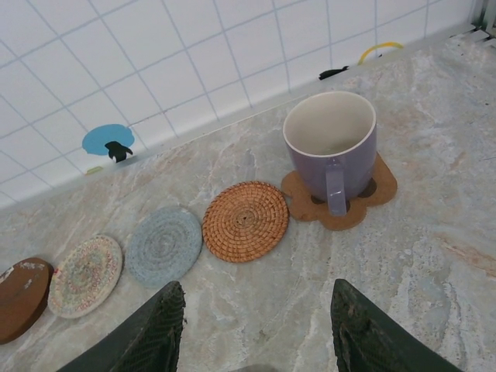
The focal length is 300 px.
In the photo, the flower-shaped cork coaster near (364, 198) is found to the right of the gripper.
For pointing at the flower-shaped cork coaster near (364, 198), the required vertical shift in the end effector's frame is down.
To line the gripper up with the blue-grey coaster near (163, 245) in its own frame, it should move 4 inches left and 6 inches down.
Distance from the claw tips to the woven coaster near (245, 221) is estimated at 10 inches.
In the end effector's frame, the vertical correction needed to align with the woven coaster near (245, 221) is 5 inches down.
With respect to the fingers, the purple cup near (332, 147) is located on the right.
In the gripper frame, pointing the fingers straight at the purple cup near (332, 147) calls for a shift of 4 inches right and 2 inches down.
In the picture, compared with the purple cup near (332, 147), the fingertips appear lower.
